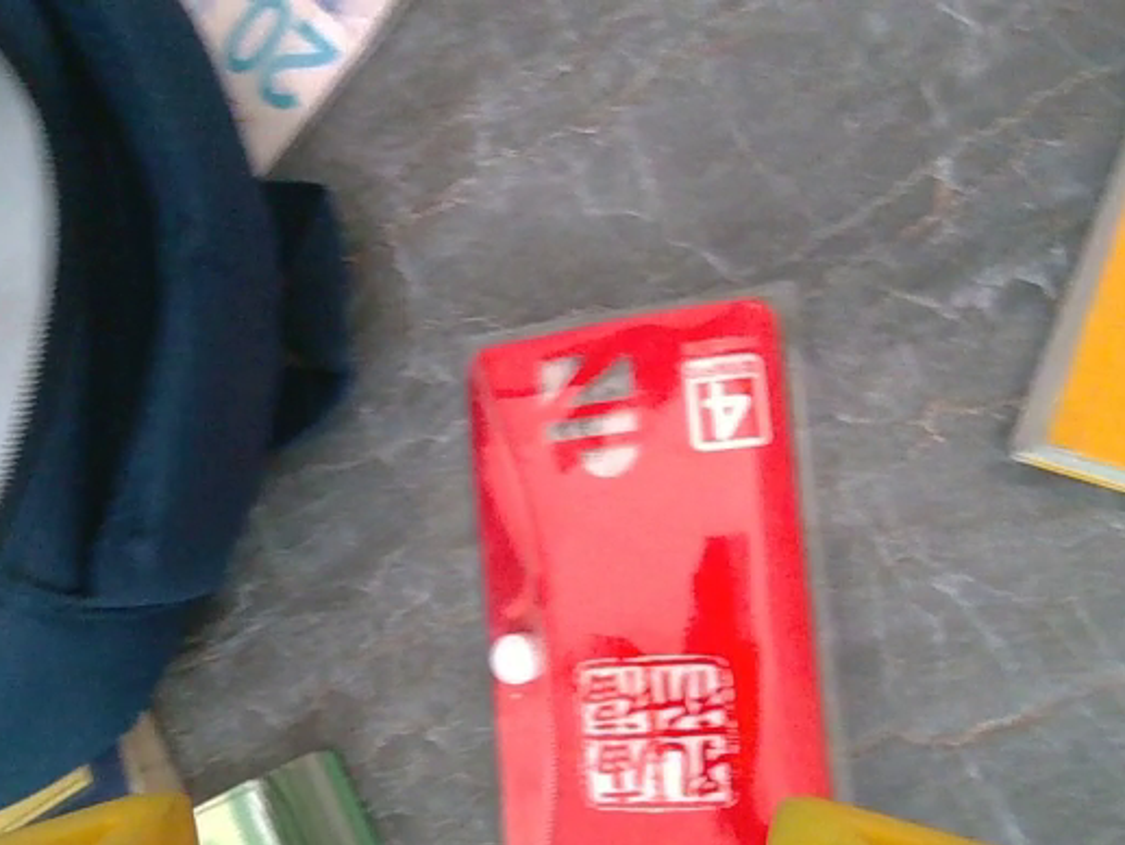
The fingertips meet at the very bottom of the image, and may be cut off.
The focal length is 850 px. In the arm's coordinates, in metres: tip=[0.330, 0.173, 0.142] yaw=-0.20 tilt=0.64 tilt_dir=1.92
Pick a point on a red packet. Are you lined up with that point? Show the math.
Red packet: at (647, 656)
Spot straight below the gripper: (658, 702)
Gap right in the image ≈ -0.002 m
Gap up in the image ≈ 0.011 m
Image right, in the arm's axes = (cos(yaw), sin(yaw)) = (cos(-0.20), sin(-0.20)) = (0.980, -0.199)
Image up, in the arm's axes = (-sin(yaw), cos(yaw)) = (0.199, 0.980)
Move = gap right × image right + gap up × image up = -0.002 × (0.980, -0.199) + 0.011 × (0.199, 0.980) = (0.000, 0.011) m
New position = tip + move = (0.330, 0.173) + (0.000, 0.011) = (0.330, 0.184) m
Distance to move = √(0.000² + 0.011²) = 0.011 m
Lined up (within 0.02 m)? 0.011 < 0.02, so yes
